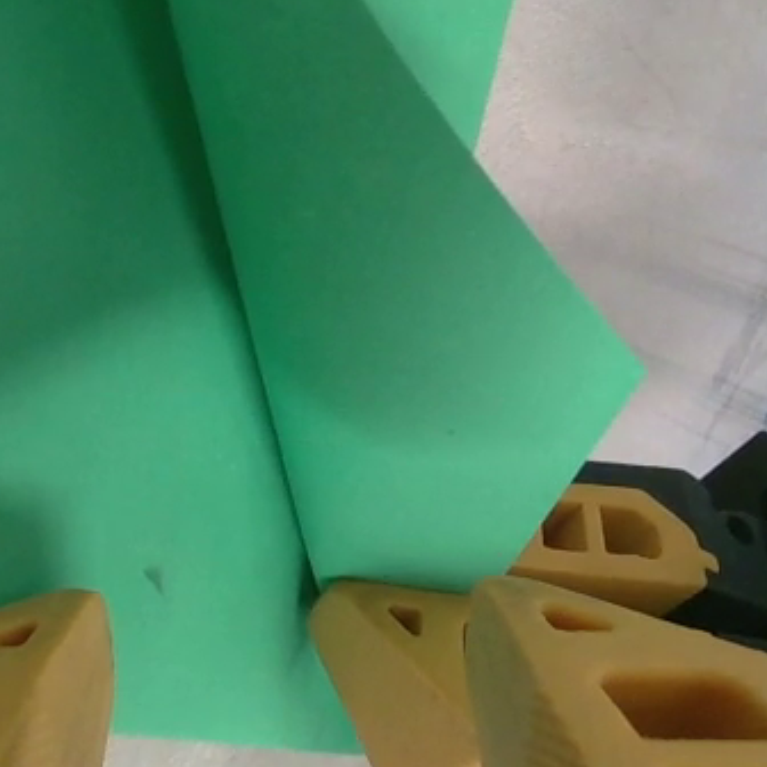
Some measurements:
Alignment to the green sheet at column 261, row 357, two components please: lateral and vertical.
Left 3 millimeters, up 14 millimeters
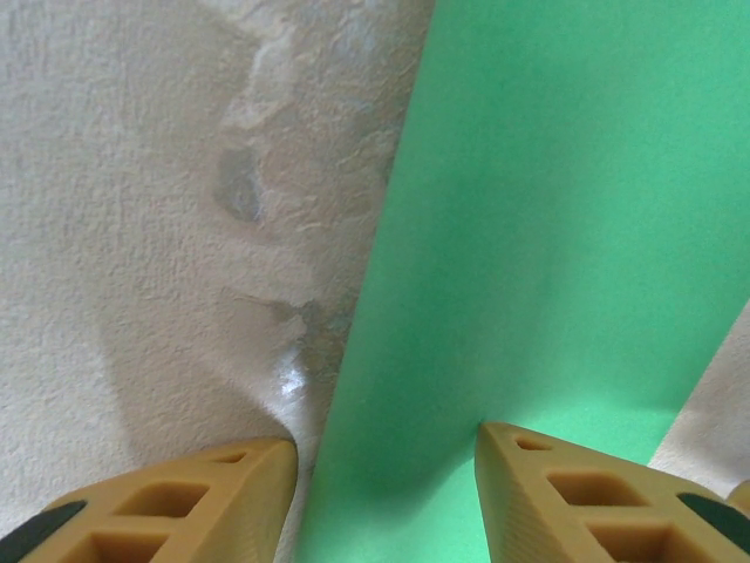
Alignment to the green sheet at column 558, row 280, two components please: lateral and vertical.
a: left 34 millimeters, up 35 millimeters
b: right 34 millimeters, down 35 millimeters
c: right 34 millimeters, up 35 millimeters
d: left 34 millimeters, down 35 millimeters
c
